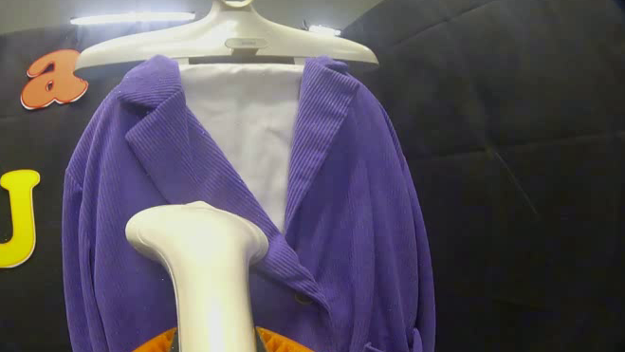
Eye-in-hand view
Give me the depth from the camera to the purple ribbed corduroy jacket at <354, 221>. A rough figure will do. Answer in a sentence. Measured from the camera, the purple ribbed corduroy jacket at <354, 221> is 31 cm away.
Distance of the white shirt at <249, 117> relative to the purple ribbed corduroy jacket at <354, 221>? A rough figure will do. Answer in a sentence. A string stretched from the purple ribbed corduroy jacket at <354, 221> to the white shirt at <249, 117> would measure 16 cm.
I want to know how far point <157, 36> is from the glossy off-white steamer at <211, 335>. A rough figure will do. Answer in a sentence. Point <157, 36> and the glossy off-white steamer at <211, 335> sit about 36 cm from each other.
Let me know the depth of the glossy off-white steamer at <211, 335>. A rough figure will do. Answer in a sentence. Judging by eye, the glossy off-white steamer at <211, 335> is 10 cm from the camera.
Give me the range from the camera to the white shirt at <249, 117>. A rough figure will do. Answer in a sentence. The distance from the camera to the white shirt at <249, 117> comes out to 30 cm.
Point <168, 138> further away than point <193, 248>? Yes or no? Yes
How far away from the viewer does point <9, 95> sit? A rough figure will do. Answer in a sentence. The range from the camera to point <9, 95> is 59 cm.
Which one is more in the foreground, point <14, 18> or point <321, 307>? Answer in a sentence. In the comparison between point <14, 18> and point <321, 307>, the closer to the camera is point <321, 307>.
